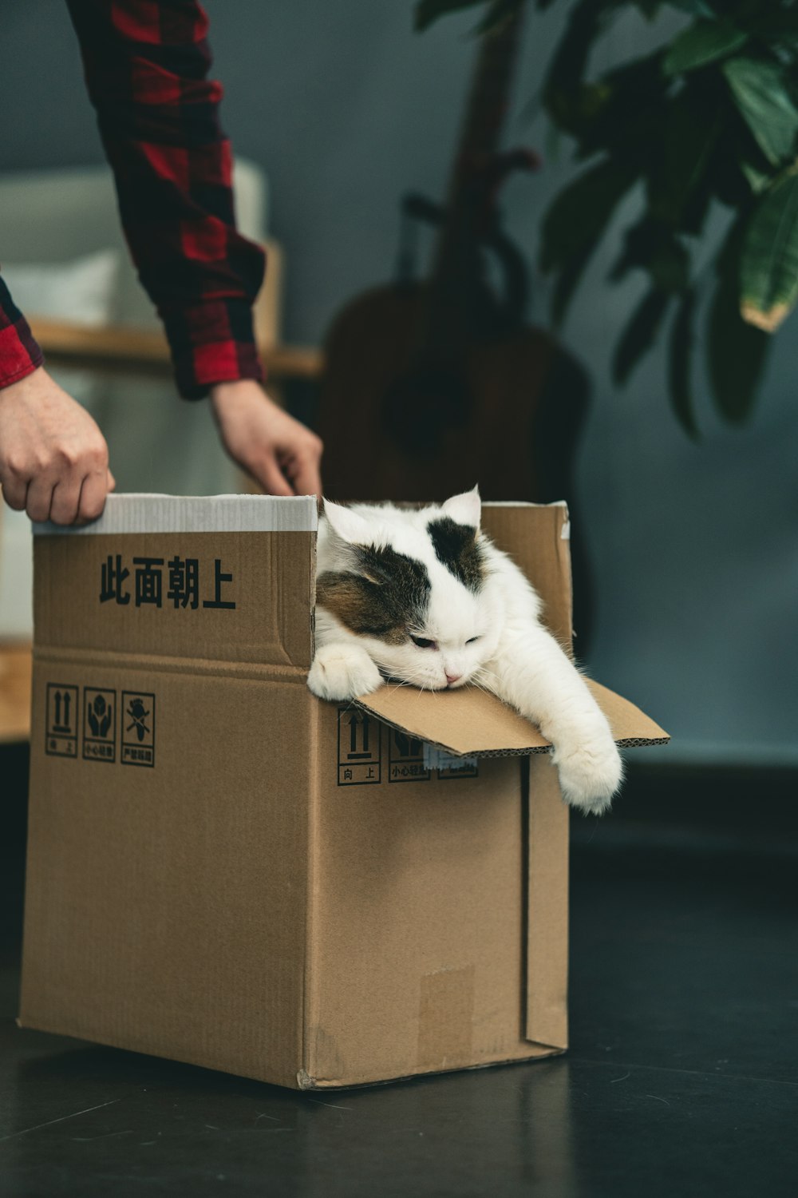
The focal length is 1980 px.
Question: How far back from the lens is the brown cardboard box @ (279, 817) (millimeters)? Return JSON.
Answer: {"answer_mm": 1388}

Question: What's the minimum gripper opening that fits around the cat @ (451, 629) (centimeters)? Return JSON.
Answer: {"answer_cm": 15.5}

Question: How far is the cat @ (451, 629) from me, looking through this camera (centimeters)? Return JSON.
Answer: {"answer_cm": 142.8}

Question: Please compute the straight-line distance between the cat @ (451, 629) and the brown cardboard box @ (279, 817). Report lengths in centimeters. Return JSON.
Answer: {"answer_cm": 18.4}

